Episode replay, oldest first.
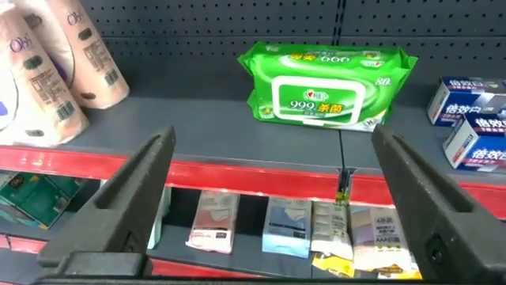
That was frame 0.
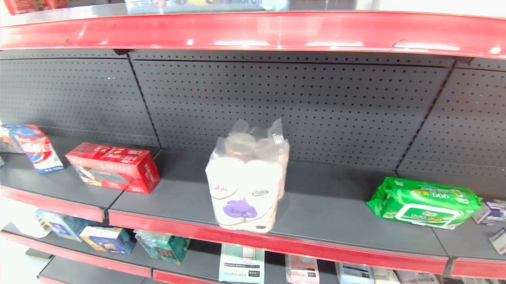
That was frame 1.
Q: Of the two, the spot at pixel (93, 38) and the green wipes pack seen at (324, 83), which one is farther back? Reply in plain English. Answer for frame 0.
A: The spot at pixel (93, 38) is deeper.
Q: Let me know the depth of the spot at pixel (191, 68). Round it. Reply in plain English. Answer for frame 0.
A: Estimated at 22 inches.
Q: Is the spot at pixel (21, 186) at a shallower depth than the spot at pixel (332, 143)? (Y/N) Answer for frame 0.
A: N.
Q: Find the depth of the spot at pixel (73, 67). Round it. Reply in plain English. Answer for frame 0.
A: Close to 16 inches.
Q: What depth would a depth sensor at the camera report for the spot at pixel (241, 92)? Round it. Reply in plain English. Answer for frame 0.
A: The camera is 19 inches from the spot at pixel (241, 92).
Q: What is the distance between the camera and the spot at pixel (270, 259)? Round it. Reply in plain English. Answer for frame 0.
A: 26 inches, roughly.
